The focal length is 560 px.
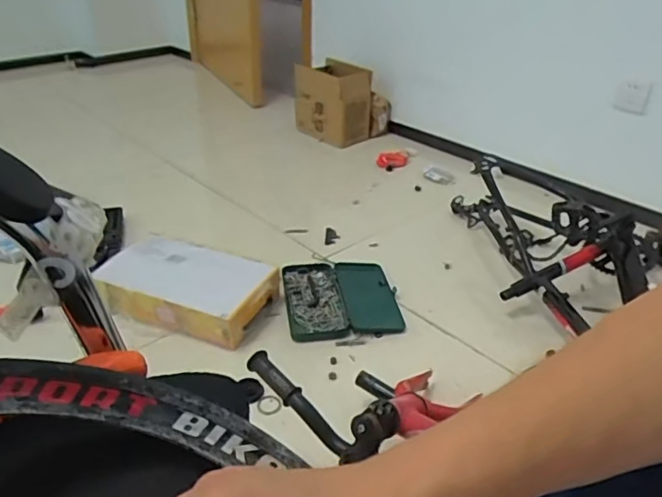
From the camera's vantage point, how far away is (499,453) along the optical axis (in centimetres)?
23.6

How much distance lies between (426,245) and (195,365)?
71.8 centimetres

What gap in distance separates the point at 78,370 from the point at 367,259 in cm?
111.3

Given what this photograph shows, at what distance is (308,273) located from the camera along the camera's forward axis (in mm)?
1303

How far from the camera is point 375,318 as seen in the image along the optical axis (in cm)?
118.8

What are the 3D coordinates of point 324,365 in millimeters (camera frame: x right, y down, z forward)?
(-13, 228, 1086)

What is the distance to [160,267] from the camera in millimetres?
1221

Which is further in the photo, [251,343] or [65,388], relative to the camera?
[251,343]

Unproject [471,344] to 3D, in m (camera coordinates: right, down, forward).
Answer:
(0.288, 0.196, 1.138)

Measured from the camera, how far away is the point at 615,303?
1.254 m

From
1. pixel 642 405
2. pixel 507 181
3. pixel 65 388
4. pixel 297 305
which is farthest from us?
pixel 507 181

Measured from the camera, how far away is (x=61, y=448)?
343 millimetres

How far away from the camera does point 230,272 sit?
128.2 cm

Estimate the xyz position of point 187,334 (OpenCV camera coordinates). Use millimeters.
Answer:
(-295, 177, 1143)

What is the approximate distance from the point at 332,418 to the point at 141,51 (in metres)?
2.303

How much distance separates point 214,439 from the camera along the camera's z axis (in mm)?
354

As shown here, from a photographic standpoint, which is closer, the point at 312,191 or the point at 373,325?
the point at 373,325

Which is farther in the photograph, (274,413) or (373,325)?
(373,325)

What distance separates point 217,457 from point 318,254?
106.9cm

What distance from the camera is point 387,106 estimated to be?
2081 mm

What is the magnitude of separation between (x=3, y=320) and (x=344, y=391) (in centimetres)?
74.6

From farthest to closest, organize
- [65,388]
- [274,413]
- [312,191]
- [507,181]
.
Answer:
[312,191]
[507,181]
[274,413]
[65,388]

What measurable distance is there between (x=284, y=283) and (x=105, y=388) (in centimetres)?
93.3
